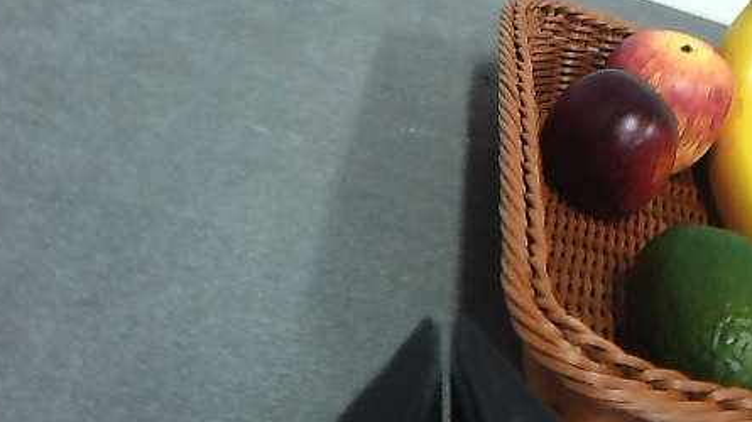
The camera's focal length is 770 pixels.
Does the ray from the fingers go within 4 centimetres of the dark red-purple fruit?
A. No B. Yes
A
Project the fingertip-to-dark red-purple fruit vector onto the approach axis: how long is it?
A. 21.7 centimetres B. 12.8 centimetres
A
